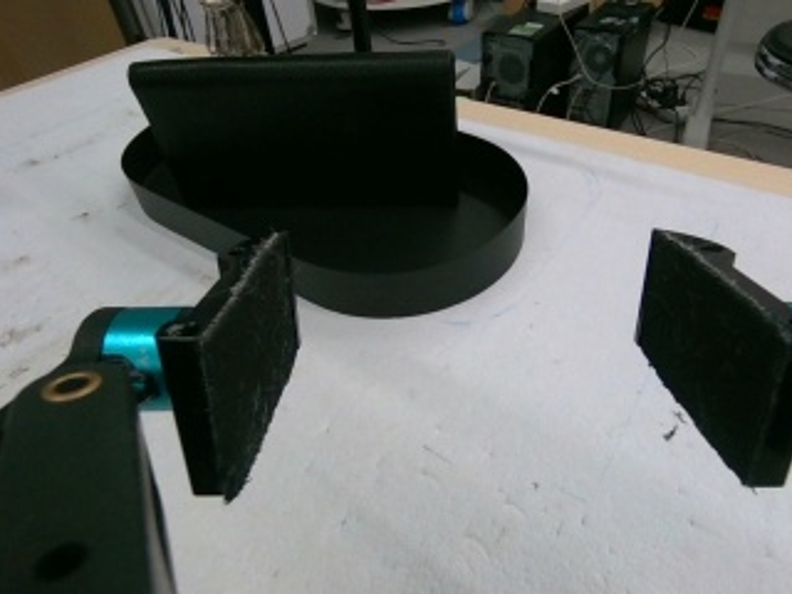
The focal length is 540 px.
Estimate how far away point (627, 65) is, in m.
1.613
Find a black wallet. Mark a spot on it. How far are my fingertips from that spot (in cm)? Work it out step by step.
Where the fingertips would meet: pixel (468, 327), depth ≈ 11.2 cm
Black wallet: pixel (288, 129), depth ≈ 31.7 cm
Ahead = object depth − fingertip depth = 31.7 − 11.2 = 20.5 cm
Right of the fingertips ≈ -9.0 cm
Down from the fingertips ≈ -10.4 cm
Straight-line distance = √(ahead² + right² + down²) = √(20.5² + (-9.0)² + (-10.4)²) = 24.7 cm
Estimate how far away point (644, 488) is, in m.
0.199
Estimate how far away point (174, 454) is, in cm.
22.3
